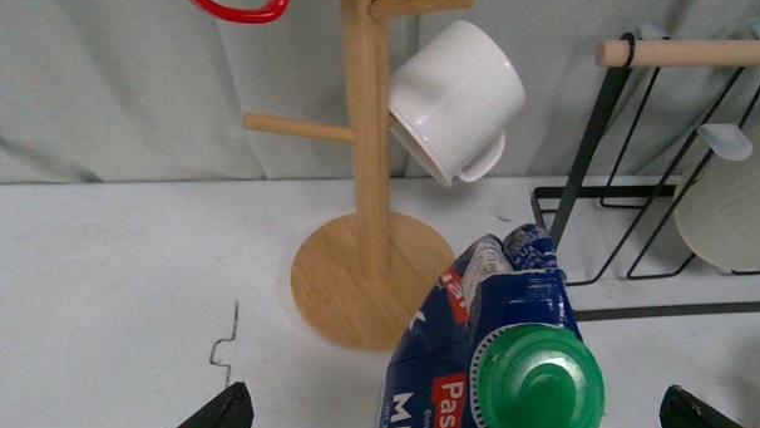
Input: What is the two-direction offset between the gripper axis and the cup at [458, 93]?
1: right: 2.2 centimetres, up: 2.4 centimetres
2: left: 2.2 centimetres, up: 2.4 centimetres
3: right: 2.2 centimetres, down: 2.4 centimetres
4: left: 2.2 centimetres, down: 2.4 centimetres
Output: 1: right: 2.2 centimetres, up: 2.4 centimetres
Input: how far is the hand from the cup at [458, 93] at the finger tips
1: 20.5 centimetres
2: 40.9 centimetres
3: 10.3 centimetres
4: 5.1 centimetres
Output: 1: 20.5 centimetres
